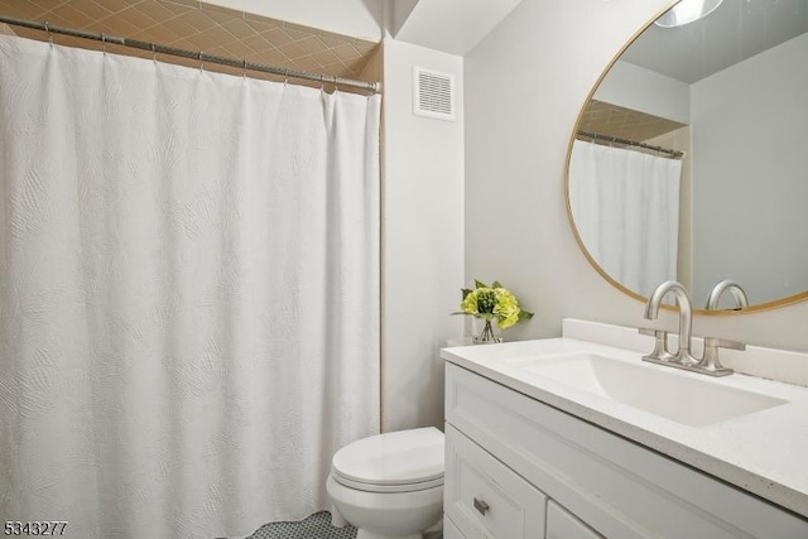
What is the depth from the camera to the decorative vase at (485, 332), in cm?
148.5
